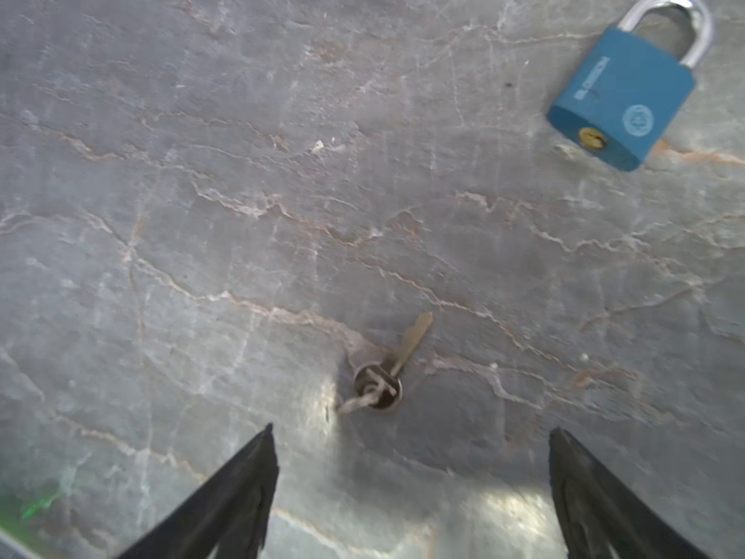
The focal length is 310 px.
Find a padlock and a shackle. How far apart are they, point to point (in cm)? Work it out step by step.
Padlock: pixel (623, 98), depth ≈ 11.1 cm
Shackle: pixel (703, 31), depth ≈ 11.6 cm
Offset in the image plane ≈ 4.3 cm
Depth offset = 11.6 - 11.1 = 0.5 cm
Distance = √(offset in the image plane² + depth offset²) = √(4.3² + 0.5²) = 4.3 cm
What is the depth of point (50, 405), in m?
0.139
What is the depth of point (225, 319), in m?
0.134
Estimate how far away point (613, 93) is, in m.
0.111
